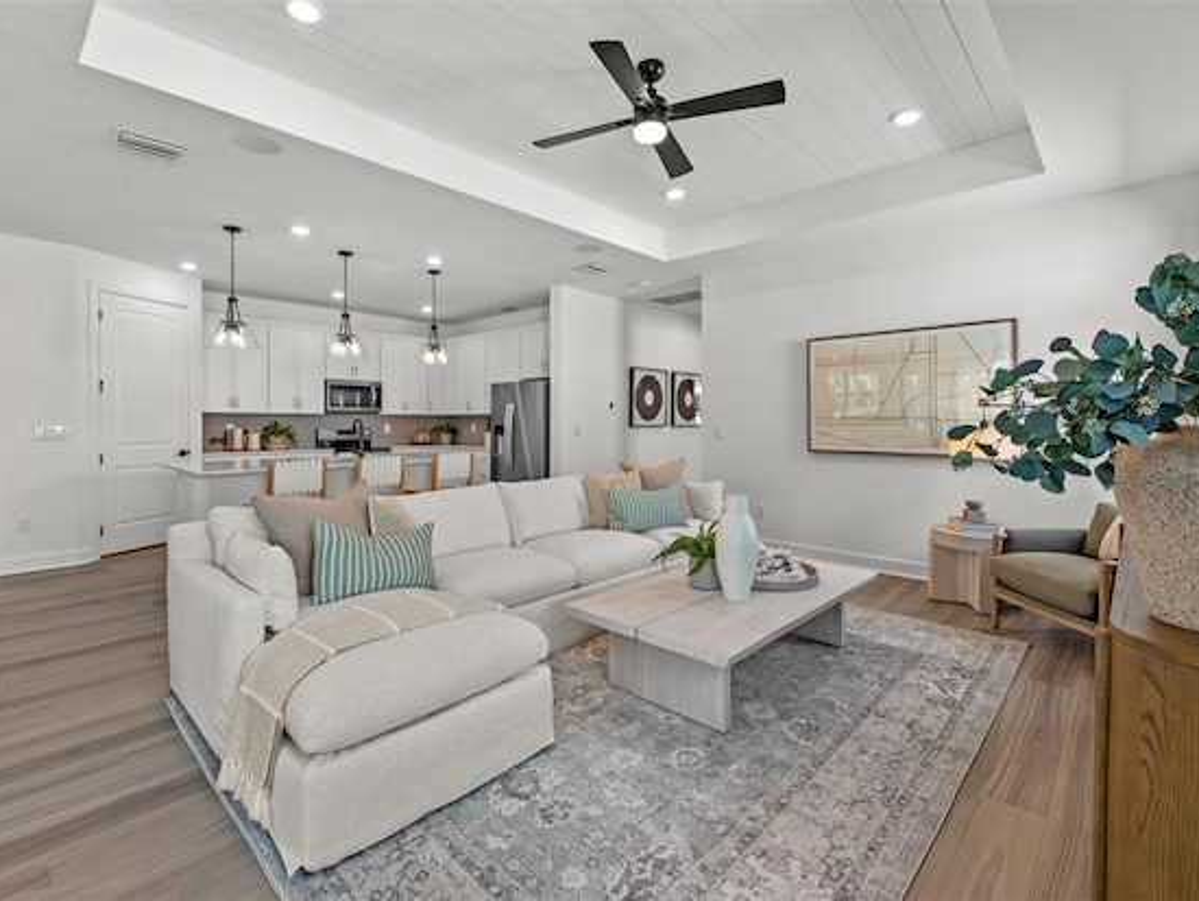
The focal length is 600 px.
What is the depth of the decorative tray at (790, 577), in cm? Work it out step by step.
Opposite edges: (753, 588), (819, 575)
Real size ≈ 32.4 cm
Size in the image = √((819 - 753)² + (588 - 575)²) = 67 px
Distance from the camera = focal length × real size / size in the image = 600 × 32.4 / 67 = 290.1 cm
